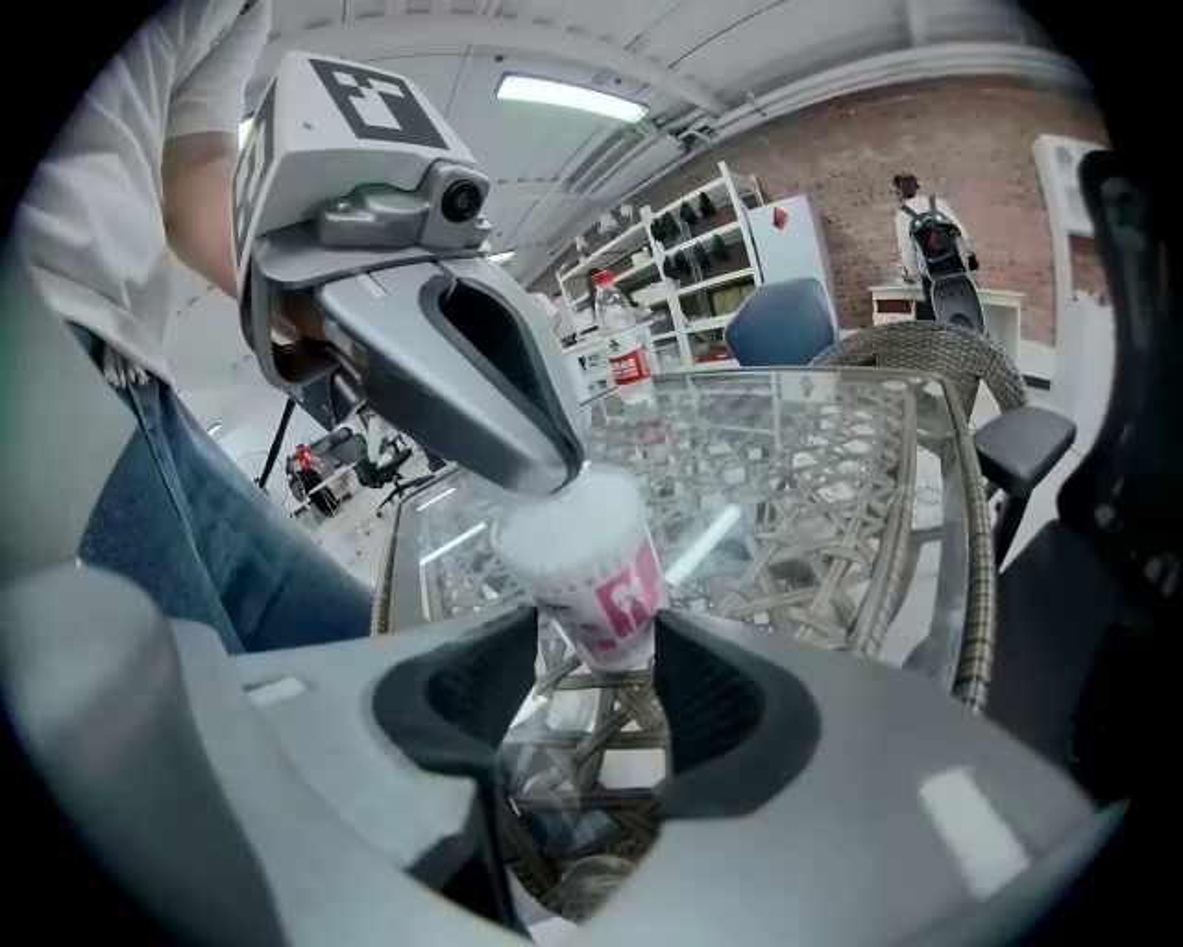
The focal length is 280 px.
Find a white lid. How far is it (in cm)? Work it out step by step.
Pixel: (561, 518)
Opposite edges: (509, 569), (641, 495)
Apparent span = sqrt((641 - 509)**2 + (569 - 495)**2) = 151 px
Actual span ~ 5.0 cm
Depth = focal length * actual span / apparent span = 280 * 5.0 / 151 = 9.3 cm
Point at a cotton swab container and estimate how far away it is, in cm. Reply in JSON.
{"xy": [605, 589], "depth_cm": 8.2}
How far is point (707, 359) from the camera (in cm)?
299.1
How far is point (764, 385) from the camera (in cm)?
37.9
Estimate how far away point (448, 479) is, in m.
0.46
